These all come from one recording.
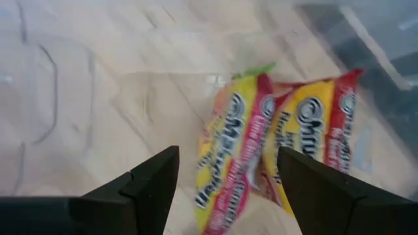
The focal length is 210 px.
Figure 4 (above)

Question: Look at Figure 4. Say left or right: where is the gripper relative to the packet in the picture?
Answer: Left

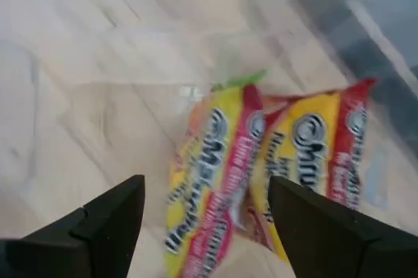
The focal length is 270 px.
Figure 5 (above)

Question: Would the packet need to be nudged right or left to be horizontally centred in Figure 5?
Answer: Left

